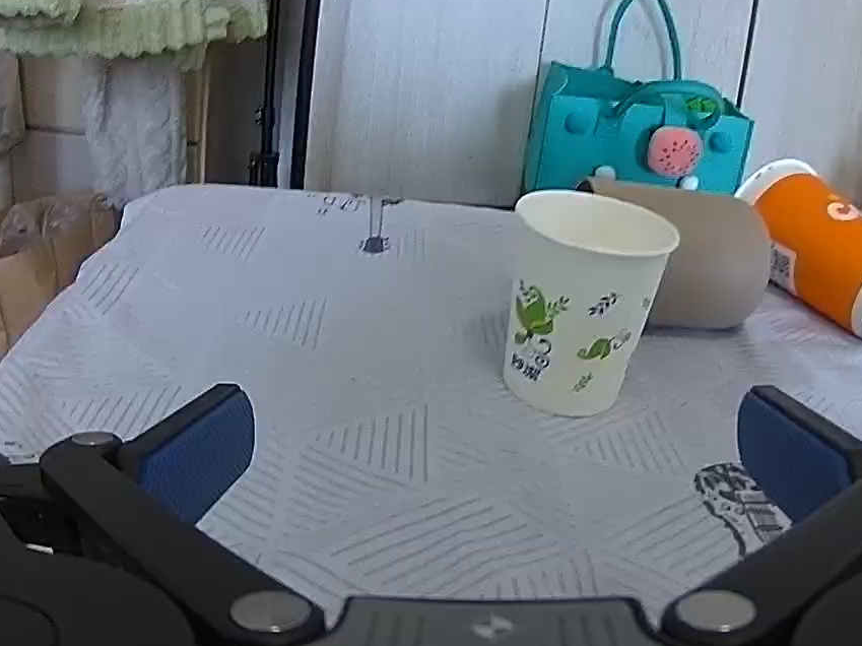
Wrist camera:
From the viewpoint of this photo, the leaf-printed paper cup at column 585, row 305 is 11.2 in away.
Physically, the leaf-printed paper cup at column 585, row 305 is about 3.8 in in length.
Edge to edge, the leaf-printed paper cup at column 585, row 305 spans 2.2 in.
